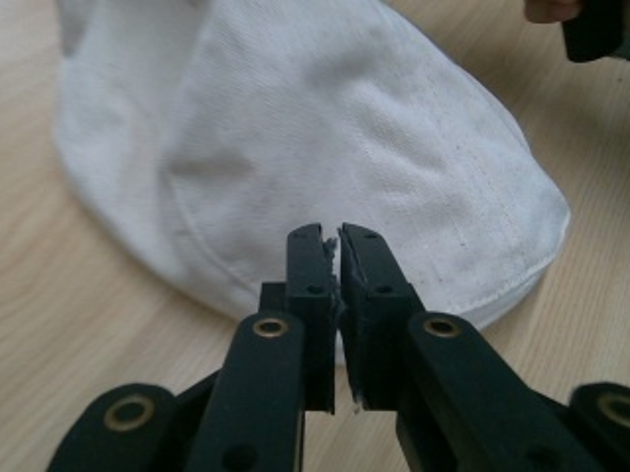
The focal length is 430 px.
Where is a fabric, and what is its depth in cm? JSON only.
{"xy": [264, 117], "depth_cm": 12.9}
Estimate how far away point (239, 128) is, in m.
0.130
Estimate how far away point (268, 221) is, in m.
0.137
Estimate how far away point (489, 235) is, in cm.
13.6
